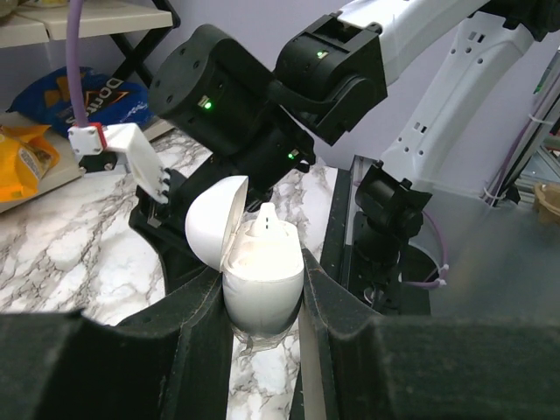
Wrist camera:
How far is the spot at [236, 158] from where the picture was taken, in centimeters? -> 26.9 cm
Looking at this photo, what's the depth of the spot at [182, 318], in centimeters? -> 7.6 cm
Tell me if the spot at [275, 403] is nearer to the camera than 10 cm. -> no
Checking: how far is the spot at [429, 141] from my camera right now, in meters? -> 0.392 m
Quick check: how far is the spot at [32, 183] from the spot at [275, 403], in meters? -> 0.413 m
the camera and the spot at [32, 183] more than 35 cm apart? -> yes
